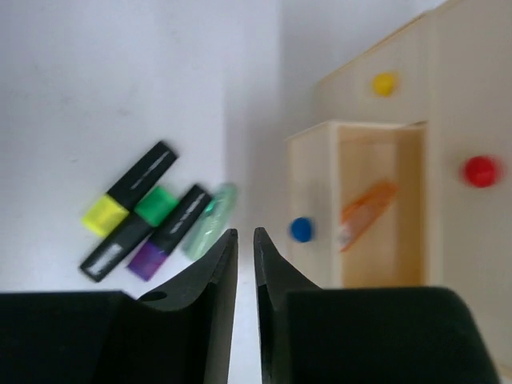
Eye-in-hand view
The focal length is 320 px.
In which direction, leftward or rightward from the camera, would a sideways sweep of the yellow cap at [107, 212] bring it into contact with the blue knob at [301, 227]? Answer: rightward
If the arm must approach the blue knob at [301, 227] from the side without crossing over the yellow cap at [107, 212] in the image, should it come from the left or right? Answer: right
